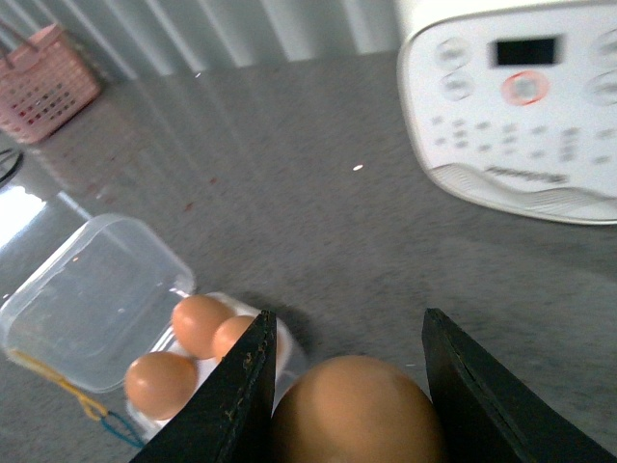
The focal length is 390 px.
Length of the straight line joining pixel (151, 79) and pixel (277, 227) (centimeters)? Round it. About 78 centimeters, straight-line.
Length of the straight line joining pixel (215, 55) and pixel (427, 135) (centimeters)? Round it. About 61 centimeters, straight-line.
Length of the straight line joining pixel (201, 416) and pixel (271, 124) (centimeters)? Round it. About 50 centimeters, straight-line.
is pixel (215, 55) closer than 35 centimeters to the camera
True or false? False.
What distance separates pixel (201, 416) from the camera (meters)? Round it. Looks like 0.06 meters.
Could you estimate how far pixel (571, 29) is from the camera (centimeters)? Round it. Around 16 centimeters.
